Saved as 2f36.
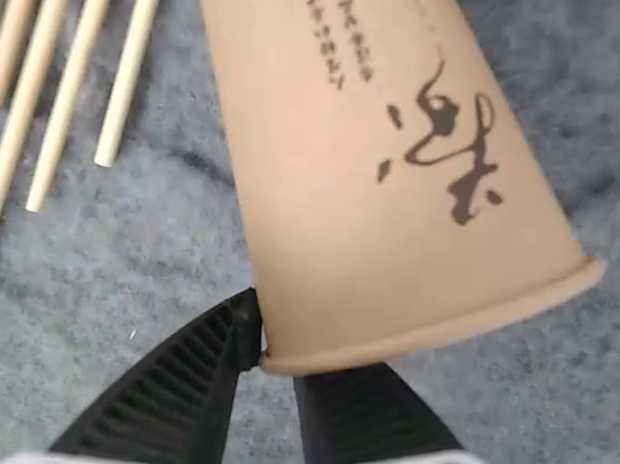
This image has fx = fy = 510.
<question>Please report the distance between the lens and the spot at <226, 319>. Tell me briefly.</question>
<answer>Somewhere near 0.122 m.</answer>
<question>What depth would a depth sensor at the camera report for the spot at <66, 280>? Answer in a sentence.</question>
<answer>It's roughly 0.176 m from the lens.</answer>
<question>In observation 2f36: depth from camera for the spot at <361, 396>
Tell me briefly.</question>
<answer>About 0.097 m from the camera.</answer>
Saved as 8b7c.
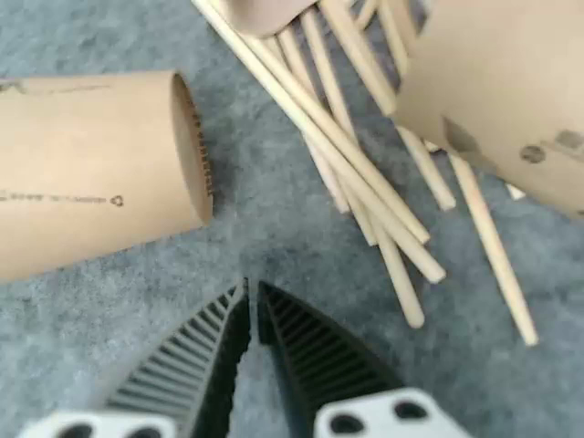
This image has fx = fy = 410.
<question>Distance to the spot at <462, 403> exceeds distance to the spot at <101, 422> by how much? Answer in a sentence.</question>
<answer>Depth difference is 0.062 m.</answer>
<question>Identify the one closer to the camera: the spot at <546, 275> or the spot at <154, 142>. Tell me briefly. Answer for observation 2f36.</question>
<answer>Going with the spot at <546, 275>.</answer>
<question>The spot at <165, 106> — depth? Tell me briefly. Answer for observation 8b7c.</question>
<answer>0.118 m or so.</answer>
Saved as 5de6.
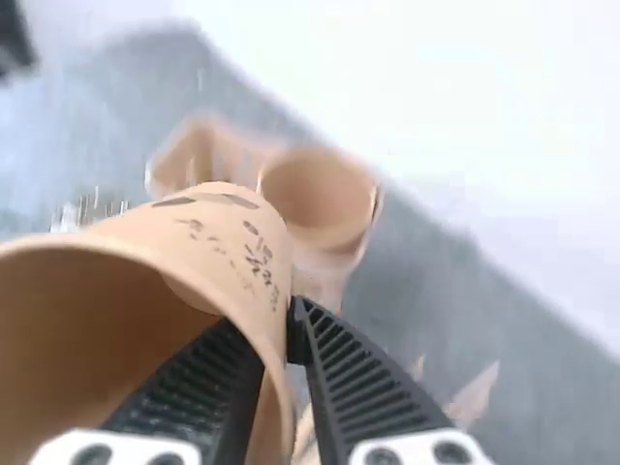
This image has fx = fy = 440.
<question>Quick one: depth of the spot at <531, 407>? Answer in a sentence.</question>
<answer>It's about 0.389 m away.</answer>
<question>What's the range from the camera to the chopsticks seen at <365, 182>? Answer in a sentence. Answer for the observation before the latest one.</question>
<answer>The camera is 0.133 m from the chopsticks seen at <365, 182>.</answer>
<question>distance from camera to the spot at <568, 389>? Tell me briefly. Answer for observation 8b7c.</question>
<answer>About 0.128 m.</answer>
